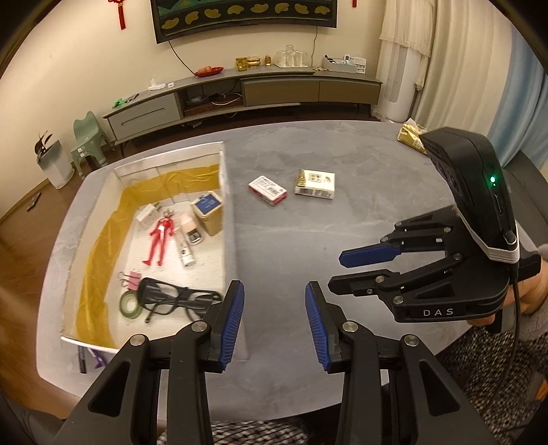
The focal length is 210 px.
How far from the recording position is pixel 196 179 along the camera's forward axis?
1.191 feet

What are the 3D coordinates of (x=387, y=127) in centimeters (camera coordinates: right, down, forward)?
(40.9, -37.8, 61.3)

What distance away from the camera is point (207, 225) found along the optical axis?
33.0cm

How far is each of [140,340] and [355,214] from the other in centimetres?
38.6

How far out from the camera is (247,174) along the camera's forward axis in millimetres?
453

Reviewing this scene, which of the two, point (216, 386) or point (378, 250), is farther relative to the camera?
point (216, 386)

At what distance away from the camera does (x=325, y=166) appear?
46.5cm

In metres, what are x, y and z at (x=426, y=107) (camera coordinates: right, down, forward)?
(1.409, -1.145, 1.309)

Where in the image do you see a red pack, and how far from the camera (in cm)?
(268, 190), 39.9 cm

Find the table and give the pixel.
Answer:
[343,246]

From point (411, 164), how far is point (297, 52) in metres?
1.417

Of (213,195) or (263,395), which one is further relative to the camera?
(213,195)

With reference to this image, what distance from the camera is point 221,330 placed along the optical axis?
78mm

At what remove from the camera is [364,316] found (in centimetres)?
27.0

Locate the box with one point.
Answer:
(224, 205)

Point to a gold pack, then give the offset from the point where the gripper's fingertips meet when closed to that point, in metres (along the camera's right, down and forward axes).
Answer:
[315,184], offset (0.080, -0.126, 0.261)

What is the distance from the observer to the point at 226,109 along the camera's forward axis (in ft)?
4.492

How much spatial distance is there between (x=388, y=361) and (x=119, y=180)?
0.443 meters

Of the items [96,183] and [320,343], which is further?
[96,183]

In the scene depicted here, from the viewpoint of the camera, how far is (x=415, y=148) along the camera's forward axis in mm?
517

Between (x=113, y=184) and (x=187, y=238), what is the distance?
0.592 ft
